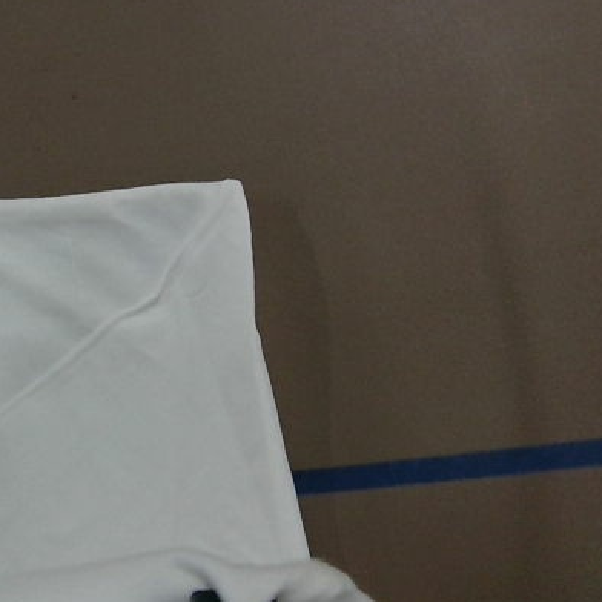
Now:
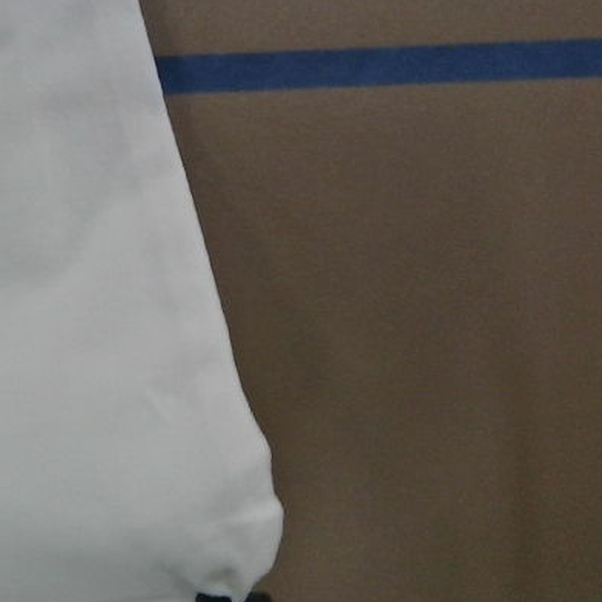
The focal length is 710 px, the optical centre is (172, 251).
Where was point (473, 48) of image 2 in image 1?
[594, 442]
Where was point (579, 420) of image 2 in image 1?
out of view
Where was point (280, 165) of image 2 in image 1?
[470, 530]
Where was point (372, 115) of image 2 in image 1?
[529, 493]
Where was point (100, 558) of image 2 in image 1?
out of view
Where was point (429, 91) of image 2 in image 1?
[567, 474]
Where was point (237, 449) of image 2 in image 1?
out of view
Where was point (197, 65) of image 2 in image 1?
[403, 466]
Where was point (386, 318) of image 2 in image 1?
out of view
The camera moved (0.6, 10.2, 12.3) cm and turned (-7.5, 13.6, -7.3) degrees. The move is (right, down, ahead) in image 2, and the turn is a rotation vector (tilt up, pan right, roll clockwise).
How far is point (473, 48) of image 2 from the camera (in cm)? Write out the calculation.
Match in image 1: (594, 442)
Lens distortion: small
Corrected for the turn = (594, 442) rotated by (7.5, -13.6, 7.3) degrees = (365, 367)
Shift in y = 367 - 48 = 319 px
Pixels from centre = 367 - 251 = 116 px
Depth = (focal length * move down - pixels from centre * move ahead) / shift = (710 * 10.2 - 116 * 12.3) / 319 = (7242 - 1426.8) / 319 = 5815.2 / 319 = 18.2 cm
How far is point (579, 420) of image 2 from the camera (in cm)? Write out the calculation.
Match in image 1: out of view, so can't triangulate
Depth by eye ~ 18.2 cm
